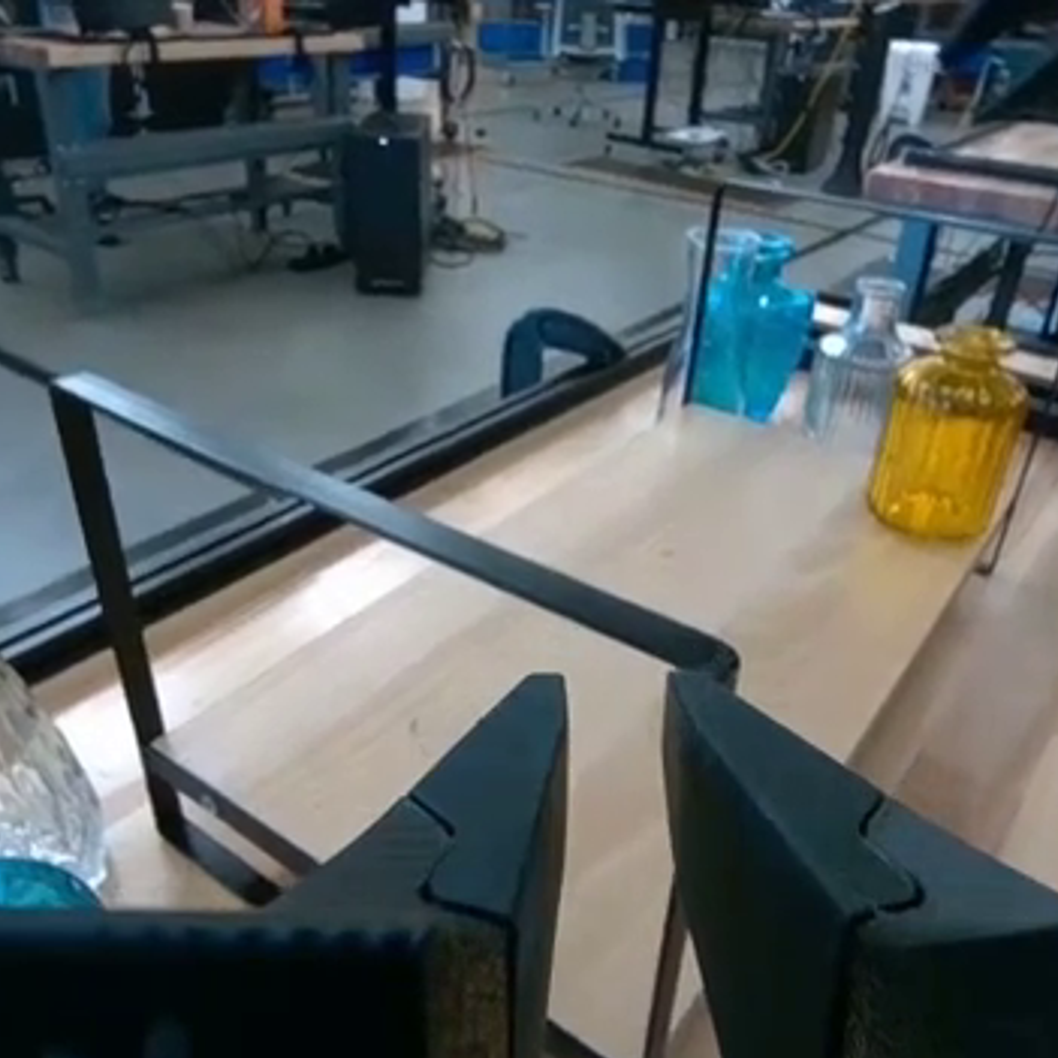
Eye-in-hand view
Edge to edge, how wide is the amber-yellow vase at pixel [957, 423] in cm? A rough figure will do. 6 cm
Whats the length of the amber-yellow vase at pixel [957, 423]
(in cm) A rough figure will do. 10 cm
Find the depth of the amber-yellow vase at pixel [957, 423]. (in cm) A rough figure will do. 44 cm
